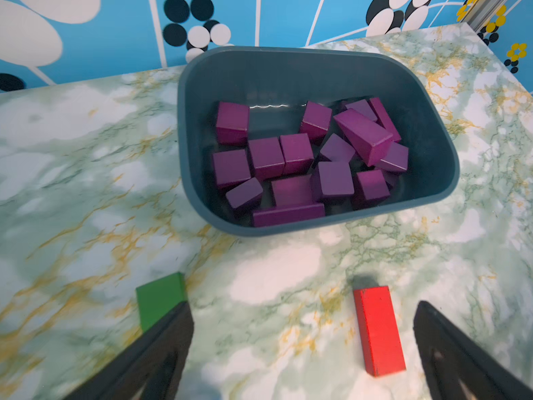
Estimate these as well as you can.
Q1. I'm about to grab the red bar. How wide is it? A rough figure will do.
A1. approx. 33mm

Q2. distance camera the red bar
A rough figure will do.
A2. approx. 191mm

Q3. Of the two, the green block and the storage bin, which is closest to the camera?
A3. the green block

